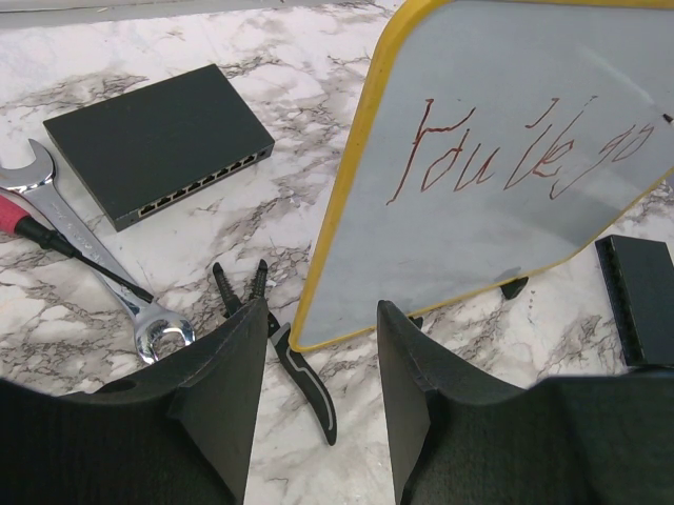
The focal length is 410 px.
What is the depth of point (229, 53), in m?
0.43
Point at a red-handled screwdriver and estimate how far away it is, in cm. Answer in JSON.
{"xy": [17, 221], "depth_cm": 29.7}
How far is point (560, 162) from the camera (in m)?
0.26
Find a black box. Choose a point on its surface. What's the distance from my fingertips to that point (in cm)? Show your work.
Where the fingertips would meet: pixel (321, 310), depth ≈ 14.9 cm
Black box: pixel (143, 147), depth ≈ 34.4 cm
Forward = object depth - fingertip depth = 34.4 - 14.9 = 19.5 cm
Right of the fingertips ≈ -15.8 cm
Down from the fingertips ≈ -11.1 cm
Distance = sqrt(forward^2 + right^2 + down^2) = sqrt(19.5^2 + (-15.8)^2 + (-11.1)^2) = 27.4 cm
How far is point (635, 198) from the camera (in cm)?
39.3
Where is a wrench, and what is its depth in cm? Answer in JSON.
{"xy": [32, 183], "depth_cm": 31.9}
